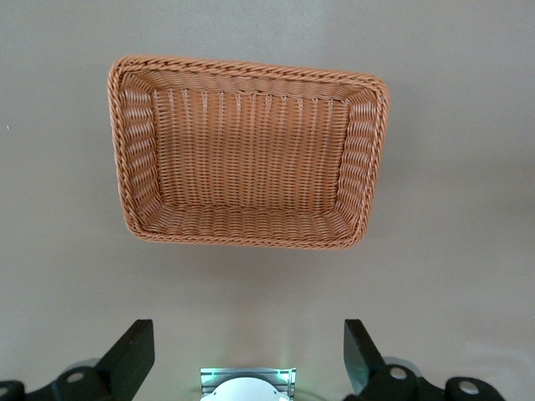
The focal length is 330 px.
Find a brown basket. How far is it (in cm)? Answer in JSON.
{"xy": [134, 151], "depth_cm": 42.7}
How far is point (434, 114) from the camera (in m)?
0.472
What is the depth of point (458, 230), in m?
0.549
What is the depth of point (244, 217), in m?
0.498
